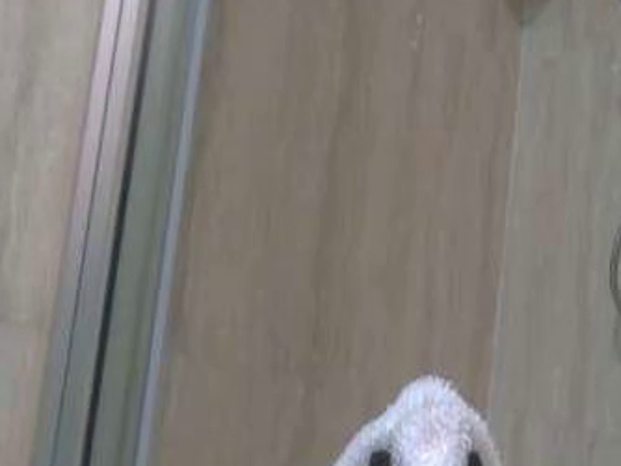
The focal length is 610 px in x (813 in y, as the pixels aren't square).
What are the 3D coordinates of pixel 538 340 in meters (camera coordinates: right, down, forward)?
(0.485, 0.171, 1.221)

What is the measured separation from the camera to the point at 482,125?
136.6cm

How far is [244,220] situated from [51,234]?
31.2 cm

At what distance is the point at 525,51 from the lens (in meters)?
1.424

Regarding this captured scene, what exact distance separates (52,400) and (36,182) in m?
0.260

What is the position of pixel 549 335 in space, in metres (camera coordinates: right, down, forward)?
(0.500, 0.159, 1.198)

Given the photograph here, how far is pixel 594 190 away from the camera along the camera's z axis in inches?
45.69

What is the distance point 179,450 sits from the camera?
1.068m

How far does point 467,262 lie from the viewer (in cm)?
132.1

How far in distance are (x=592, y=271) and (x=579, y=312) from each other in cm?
6.6

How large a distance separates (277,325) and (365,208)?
0.844 feet

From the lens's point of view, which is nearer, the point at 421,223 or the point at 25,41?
the point at 25,41

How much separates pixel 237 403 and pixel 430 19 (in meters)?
0.746

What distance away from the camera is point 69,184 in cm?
104.2

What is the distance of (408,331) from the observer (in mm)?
1251

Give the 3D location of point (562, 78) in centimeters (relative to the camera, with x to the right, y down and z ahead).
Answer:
(56.9, -26.2, 130.3)

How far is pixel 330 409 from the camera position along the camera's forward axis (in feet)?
3.851

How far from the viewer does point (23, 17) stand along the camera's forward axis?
3.379 ft

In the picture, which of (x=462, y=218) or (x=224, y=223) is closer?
(x=224, y=223)

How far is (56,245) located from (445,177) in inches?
30.27
